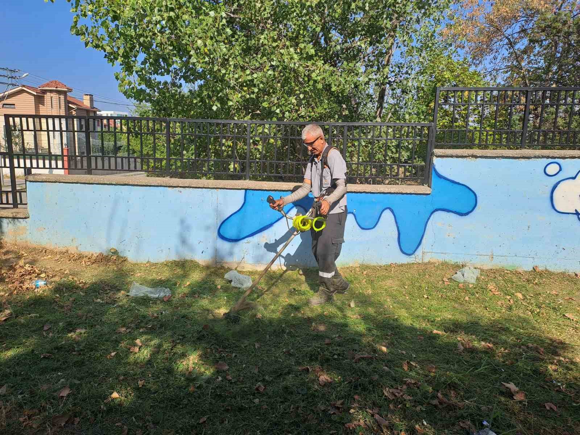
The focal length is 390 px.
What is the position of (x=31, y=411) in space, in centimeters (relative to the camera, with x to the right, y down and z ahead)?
(-177, 134, 270)

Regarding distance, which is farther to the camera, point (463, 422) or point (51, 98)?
point (51, 98)

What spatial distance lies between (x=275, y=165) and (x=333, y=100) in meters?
2.51

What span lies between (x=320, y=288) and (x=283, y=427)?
7.33 ft

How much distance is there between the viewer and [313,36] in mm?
7336

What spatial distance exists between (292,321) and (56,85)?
36618 millimetres

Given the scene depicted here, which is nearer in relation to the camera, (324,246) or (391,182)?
(324,246)

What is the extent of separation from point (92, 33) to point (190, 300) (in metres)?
4.81

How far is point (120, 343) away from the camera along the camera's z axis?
12.0 feet

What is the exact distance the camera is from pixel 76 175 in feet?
19.5

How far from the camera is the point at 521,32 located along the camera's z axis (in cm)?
1384

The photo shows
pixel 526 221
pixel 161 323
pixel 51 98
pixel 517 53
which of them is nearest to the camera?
pixel 161 323

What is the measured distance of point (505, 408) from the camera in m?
2.84

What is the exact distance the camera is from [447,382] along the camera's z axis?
3113 millimetres

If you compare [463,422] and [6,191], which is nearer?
[463,422]

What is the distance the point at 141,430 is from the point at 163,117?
5.37 metres

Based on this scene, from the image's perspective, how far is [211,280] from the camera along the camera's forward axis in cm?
542

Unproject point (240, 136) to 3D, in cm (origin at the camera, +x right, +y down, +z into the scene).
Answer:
(-72, -118, 577)

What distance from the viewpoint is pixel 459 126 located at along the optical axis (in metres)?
6.03

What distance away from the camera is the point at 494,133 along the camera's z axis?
5652 millimetres

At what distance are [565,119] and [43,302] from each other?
33.6 ft

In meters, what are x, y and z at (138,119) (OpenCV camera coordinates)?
(-2.27, -1.47, 5.90)

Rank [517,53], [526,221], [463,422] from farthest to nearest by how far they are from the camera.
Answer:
[517,53] > [526,221] > [463,422]
